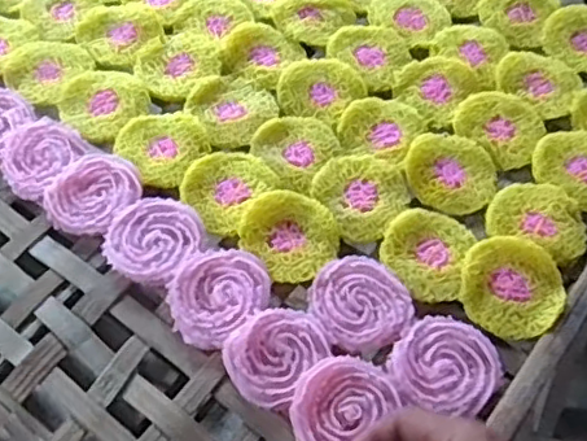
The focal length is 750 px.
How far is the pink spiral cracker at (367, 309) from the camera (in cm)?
56.1
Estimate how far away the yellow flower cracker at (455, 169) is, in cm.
62.7
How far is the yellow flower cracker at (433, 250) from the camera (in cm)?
58.5
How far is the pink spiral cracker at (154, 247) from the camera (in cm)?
57.9
